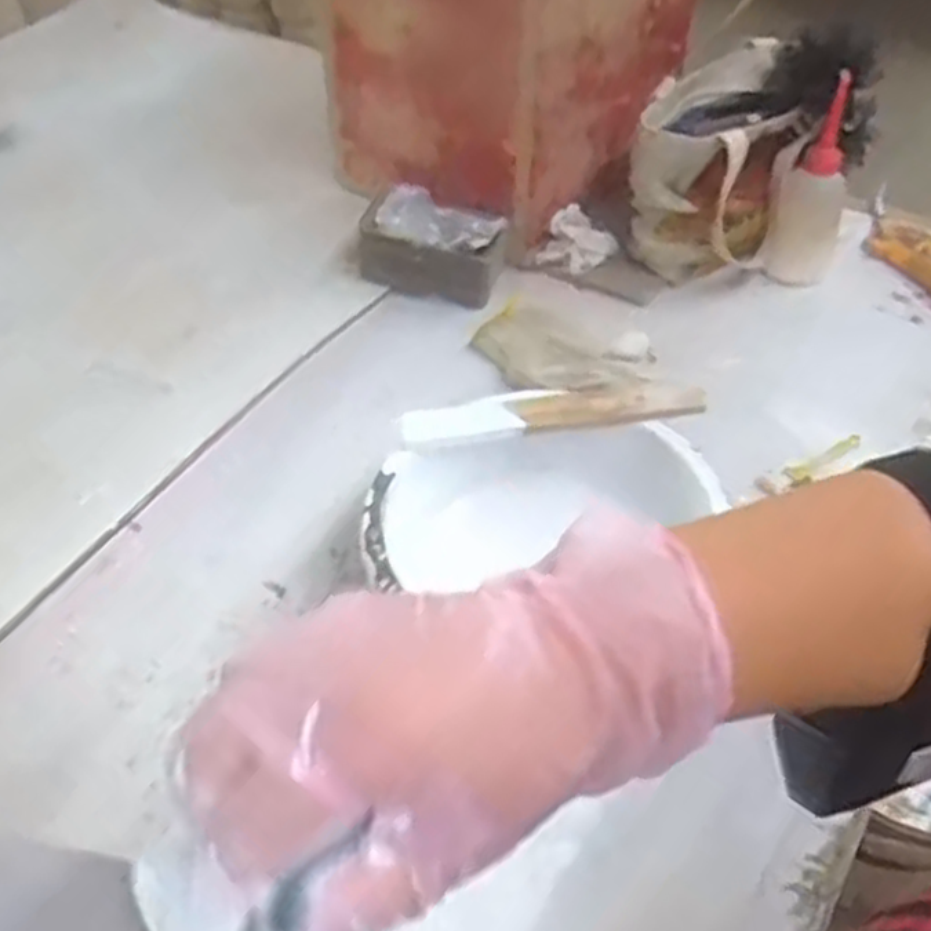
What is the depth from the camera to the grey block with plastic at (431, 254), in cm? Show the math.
Edge pixels: (359, 223), (499, 274)
Physical span across the line of sight ≈ 13.4 cm
Span in pixels = √((499 - 359)² + (274 - 223)²) = 149 px
Focal length ≈ 1000 px
Distance = focal length × physical span / span in pixels = 1000 × 13.4 / 149 = 89.9 cm
